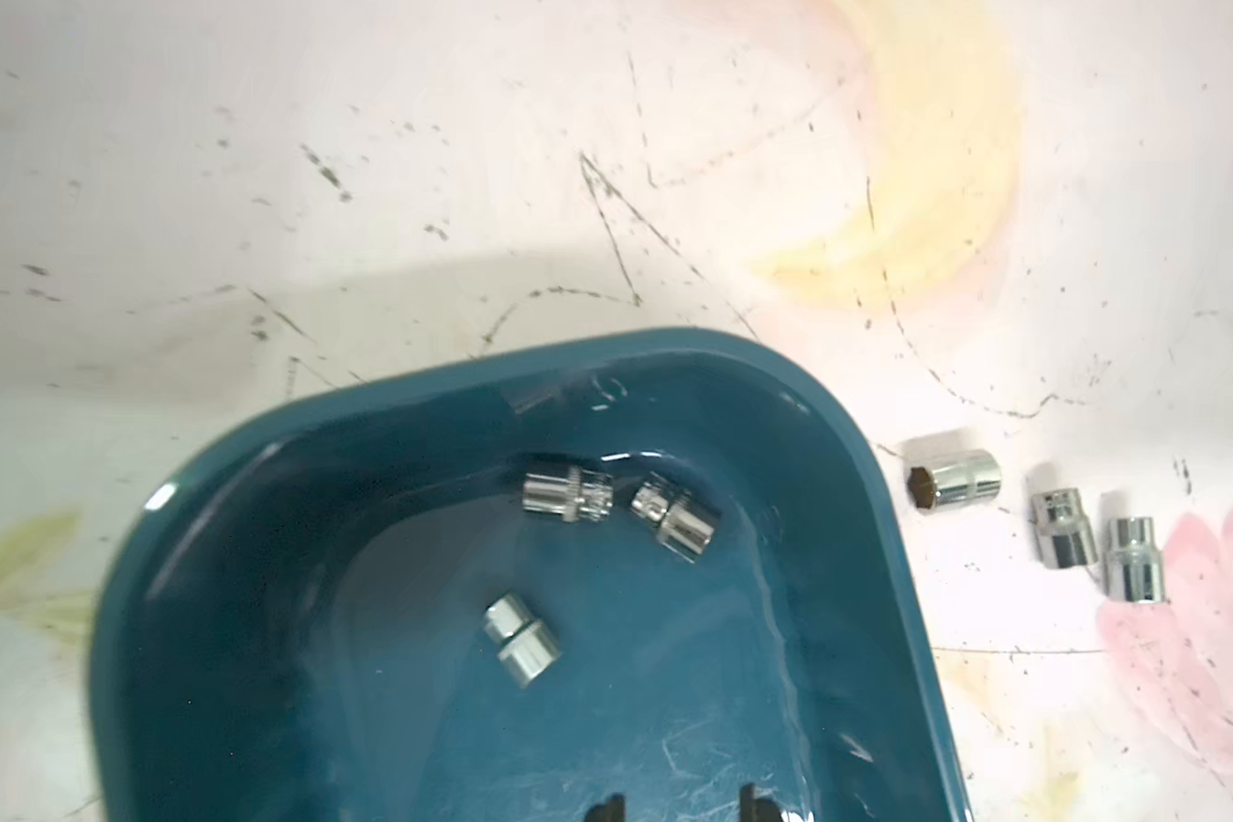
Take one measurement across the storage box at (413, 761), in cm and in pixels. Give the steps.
Actual size ~ 16.8 cm
Opposite edges: (107, 813), (936, 675)
Size in pixels = sqrt((936 - 107)**2 + (813 - 675)**2) = 840 px
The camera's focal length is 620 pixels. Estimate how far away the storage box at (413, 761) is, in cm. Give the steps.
Depth = focal length * actual size / size in pixels = 620 * 16.8 / 840 = 12.4 cm
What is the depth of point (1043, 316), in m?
0.238
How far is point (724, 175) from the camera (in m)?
0.215
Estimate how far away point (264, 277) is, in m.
0.183
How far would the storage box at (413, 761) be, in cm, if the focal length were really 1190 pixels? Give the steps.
Depth = focal length * actual size / size in pixels = 1190 * 16.8 / 840 = 23.8 cm
